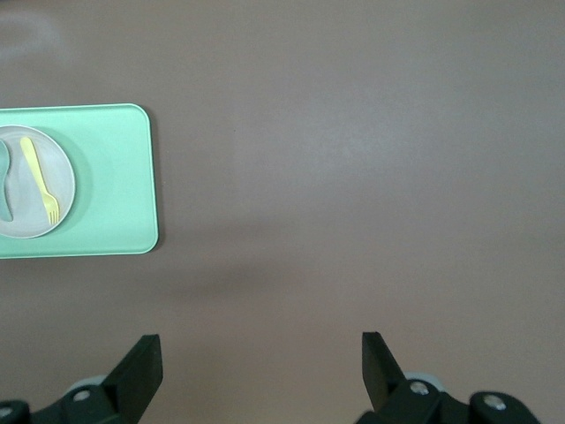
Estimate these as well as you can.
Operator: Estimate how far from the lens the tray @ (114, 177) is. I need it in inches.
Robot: ~24.0 inches.
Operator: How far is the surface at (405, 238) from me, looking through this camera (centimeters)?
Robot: ~62.1 centimeters.
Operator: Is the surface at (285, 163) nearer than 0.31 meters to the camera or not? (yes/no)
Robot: No.
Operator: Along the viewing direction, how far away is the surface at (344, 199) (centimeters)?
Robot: ~61.5 centimeters.
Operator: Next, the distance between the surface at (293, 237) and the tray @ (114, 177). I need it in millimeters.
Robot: ~340 millimeters.
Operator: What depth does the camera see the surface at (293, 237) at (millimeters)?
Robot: ~623 millimeters.
